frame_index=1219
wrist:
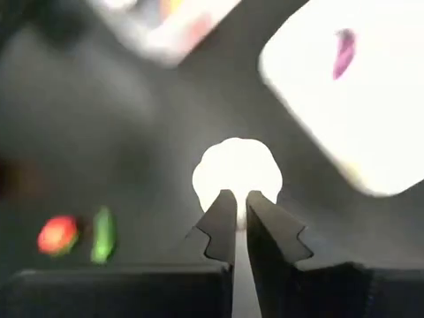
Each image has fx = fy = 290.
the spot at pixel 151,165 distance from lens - 32 centimetres
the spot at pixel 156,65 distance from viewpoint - 33 centimetres
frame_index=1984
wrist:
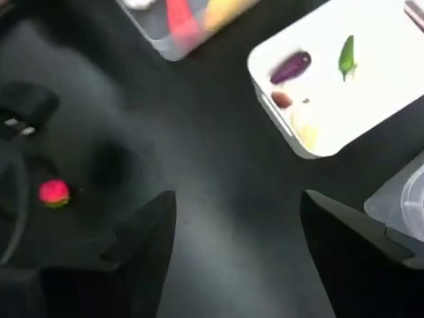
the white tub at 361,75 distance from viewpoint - 36 centimetres
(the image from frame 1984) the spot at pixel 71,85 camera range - 44 centimetres
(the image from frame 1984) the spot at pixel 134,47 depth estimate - 43 centimetres
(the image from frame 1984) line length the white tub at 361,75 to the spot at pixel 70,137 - 41 centimetres
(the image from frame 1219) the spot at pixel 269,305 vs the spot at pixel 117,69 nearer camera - The spot at pixel 269,305
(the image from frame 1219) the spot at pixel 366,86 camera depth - 25 centimetres
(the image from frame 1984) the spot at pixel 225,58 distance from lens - 40 centimetres
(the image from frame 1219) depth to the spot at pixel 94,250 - 33 centimetres
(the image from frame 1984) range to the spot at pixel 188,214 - 37 centimetres
